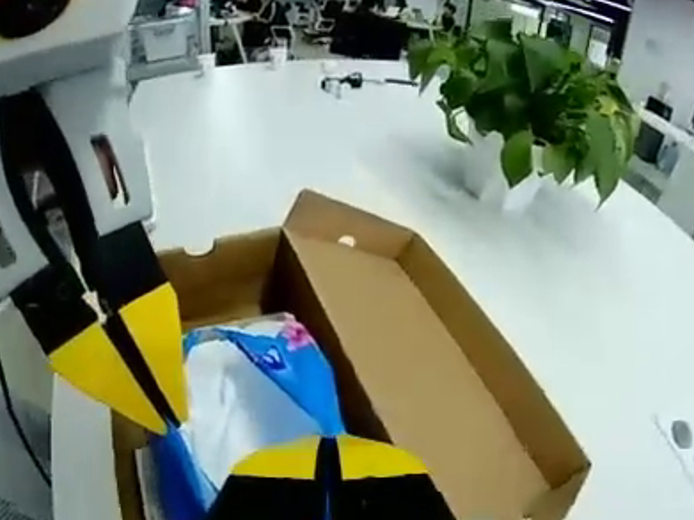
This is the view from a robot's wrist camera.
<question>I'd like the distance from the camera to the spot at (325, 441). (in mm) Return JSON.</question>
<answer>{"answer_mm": 103}</answer>
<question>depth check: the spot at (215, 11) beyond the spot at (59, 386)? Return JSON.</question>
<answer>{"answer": true}</answer>
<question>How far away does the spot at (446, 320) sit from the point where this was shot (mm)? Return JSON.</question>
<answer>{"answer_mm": 356}</answer>
